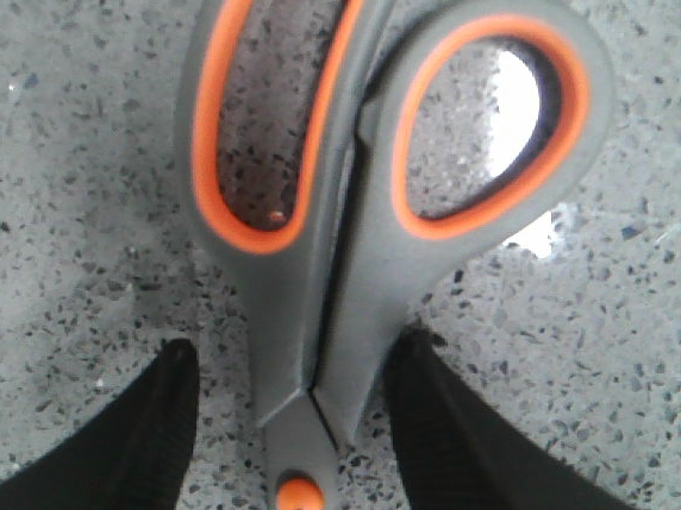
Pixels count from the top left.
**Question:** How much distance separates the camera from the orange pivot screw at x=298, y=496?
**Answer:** Around 12.6 cm

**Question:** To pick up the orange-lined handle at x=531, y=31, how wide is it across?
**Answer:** Around 3.1 cm

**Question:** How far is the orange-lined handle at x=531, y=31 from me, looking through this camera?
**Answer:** Around 10.9 cm

